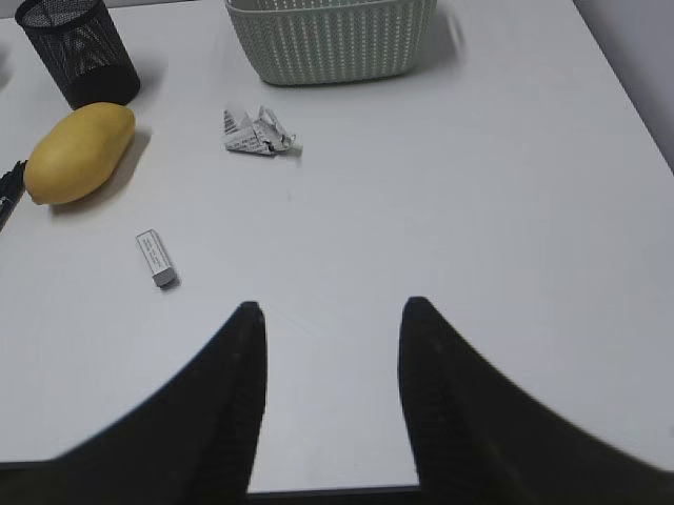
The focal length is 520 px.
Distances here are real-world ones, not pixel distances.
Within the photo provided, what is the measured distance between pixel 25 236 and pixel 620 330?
44.8cm

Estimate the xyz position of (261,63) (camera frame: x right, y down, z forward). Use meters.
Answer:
(-0.074, -0.162, 0.493)

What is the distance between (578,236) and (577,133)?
11.1 centimetres

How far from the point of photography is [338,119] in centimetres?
48.1

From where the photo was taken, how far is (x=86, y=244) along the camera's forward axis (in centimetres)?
41.3

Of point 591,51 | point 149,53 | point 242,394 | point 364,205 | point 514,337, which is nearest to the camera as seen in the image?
point 242,394

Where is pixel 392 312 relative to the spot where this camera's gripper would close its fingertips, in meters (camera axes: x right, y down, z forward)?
(0.038, 0.029, 0.233)

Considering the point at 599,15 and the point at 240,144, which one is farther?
the point at 599,15

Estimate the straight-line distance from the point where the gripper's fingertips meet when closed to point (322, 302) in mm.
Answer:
244

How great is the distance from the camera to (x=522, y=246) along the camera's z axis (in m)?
0.38

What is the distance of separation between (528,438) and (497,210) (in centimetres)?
34.8

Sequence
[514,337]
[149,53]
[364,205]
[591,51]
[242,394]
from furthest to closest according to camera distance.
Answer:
[149,53], [591,51], [364,205], [514,337], [242,394]

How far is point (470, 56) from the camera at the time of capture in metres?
0.52

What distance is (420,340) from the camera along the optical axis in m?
0.10

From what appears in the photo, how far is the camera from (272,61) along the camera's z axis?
48.8 cm

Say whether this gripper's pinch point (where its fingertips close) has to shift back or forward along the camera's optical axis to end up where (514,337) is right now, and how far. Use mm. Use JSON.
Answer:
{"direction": "forward", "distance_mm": 215}

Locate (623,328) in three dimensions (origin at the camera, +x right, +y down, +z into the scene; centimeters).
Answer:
(18.2, 6.1, 33.4)

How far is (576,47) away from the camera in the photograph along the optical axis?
511 millimetres

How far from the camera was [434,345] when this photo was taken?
9.5 centimetres

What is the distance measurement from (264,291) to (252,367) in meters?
0.27

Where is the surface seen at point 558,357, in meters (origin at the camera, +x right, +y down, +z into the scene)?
(0.138, 0.078, 0.326)

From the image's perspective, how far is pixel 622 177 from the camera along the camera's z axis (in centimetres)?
41.0

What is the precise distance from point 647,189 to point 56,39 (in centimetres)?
50.7

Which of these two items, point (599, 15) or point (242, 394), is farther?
point (599, 15)

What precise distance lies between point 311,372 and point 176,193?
0.20 m

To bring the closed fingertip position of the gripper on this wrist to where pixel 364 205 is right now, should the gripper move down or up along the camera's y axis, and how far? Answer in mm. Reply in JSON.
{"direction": "up", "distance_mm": 48}
